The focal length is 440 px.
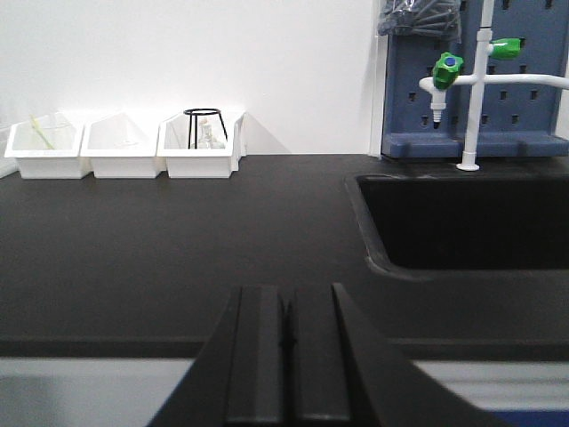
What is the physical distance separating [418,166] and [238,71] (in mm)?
478

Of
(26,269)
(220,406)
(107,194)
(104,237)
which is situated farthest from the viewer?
(107,194)

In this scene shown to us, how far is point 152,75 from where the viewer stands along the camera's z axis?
107.7cm

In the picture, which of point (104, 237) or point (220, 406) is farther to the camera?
point (104, 237)

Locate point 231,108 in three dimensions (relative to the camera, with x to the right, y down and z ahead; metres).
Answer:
(-0.130, -0.227, 1.097)

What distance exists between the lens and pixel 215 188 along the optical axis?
865 mm

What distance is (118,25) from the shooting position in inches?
40.94

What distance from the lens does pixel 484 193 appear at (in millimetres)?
903

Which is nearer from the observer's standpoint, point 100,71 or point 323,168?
point 323,168

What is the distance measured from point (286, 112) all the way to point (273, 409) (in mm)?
1052

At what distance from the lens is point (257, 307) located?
0.349 feet

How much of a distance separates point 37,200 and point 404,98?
0.804 meters

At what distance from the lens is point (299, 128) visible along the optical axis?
110.8 centimetres

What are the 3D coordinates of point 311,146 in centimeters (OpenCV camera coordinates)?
(7.1, -13.4, 112.2)

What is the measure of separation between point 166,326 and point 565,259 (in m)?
0.869

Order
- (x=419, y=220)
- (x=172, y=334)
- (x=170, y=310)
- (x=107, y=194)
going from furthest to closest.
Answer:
(x=419, y=220), (x=107, y=194), (x=170, y=310), (x=172, y=334)

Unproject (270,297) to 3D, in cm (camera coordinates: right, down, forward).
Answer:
(-0.3, 2.5, 11.0)

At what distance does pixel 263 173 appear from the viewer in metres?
0.954

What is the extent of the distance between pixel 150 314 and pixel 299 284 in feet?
0.549

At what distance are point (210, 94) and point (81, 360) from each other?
773mm

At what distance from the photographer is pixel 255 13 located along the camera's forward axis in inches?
40.10

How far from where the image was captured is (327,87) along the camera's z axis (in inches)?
42.10

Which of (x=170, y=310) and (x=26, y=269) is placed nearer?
(x=170, y=310)
